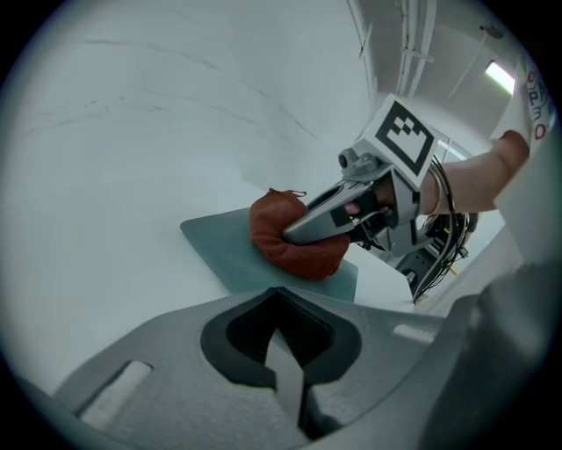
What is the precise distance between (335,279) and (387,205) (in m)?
0.109

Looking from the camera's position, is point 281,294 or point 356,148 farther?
point 356,148

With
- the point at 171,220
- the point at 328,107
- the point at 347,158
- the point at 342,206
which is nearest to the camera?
the point at 342,206

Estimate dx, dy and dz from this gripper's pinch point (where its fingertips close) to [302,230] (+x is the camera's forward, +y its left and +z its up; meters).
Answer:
(0.026, -0.015, 0.046)

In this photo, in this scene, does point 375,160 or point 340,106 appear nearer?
point 375,160

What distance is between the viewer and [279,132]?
0.502 metres

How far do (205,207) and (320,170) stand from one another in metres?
1.044

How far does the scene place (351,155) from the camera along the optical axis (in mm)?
136

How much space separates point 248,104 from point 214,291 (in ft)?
1.651

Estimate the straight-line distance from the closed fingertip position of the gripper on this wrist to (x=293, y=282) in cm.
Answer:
3.8

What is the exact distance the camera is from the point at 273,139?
49.9cm

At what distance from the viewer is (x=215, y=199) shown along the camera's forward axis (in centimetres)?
26.2

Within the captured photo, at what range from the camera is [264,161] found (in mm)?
530

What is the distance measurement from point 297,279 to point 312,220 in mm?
72

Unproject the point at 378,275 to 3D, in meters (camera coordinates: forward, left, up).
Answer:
(0.230, -0.205, -0.109)

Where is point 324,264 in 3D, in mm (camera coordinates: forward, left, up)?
(137, -48, -45)

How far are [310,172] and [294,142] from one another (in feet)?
1.133

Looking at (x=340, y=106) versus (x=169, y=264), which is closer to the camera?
(x=169, y=264)

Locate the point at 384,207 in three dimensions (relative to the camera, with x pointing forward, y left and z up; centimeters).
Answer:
(11.2, -10.4, 1.6)

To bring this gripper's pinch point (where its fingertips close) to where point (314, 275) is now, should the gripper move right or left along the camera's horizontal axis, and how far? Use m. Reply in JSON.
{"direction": "right", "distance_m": 0.032}

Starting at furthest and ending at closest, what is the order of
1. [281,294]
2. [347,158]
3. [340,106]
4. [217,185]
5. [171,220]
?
[340,106] → [217,185] → [171,220] → [347,158] → [281,294]

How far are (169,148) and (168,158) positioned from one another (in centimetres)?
2.7

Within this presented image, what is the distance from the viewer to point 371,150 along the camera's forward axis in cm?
9.6

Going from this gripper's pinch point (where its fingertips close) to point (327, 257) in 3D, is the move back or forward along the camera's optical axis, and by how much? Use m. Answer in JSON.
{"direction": "forward", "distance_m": 0.025}

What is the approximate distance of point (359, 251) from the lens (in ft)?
0.925

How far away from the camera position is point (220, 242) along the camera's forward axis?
155 mm

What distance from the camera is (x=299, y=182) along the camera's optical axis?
0.861 m
